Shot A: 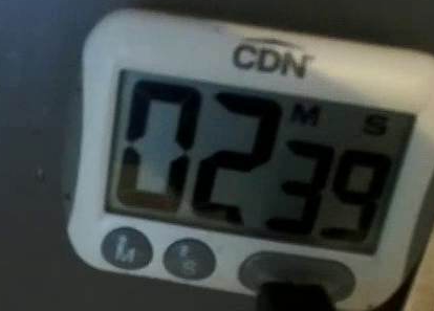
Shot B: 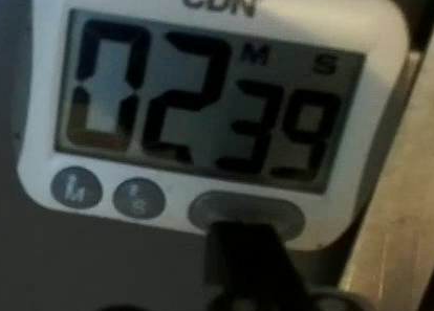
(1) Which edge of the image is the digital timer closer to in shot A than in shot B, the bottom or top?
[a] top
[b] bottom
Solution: [b]
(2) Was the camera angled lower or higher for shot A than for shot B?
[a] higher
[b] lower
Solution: [a]
